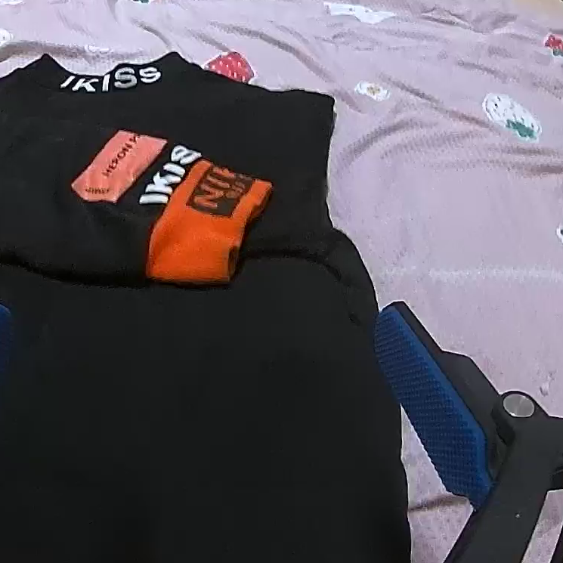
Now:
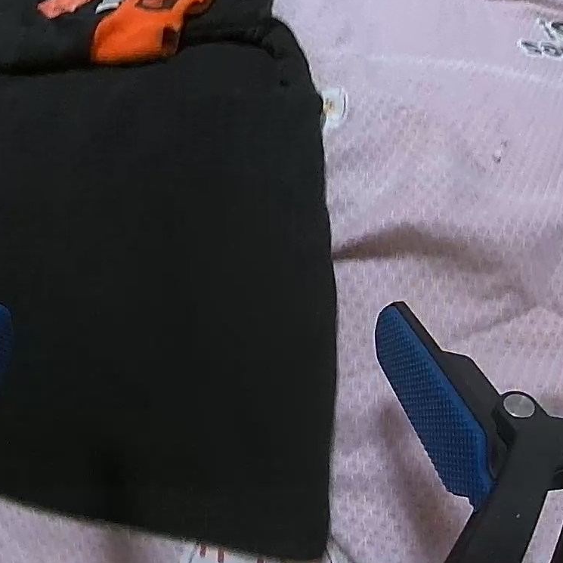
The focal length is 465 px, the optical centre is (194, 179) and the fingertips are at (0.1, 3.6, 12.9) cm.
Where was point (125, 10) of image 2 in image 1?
[176, 210]
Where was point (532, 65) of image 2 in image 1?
out of view
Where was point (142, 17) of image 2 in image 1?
[198, 224]
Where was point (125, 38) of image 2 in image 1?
[183, 254]
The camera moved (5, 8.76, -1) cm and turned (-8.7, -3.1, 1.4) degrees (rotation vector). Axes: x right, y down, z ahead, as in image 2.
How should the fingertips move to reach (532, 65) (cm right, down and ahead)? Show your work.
Match in image 1: out of view, so can't triangulate
Depth ≈ 23.5 cm
Right of the camera ≈ 21.9 cm
Down from the camera ≈ -7.4 cm
From the fingertips = (right, down, depth) − fingertips = (21.9, -7.4, 23.5) − (0.1, 3.6, 12.9) = (21.8, -11.0, 10.6) cm
If I closed now, would that point be between the fingertips? no
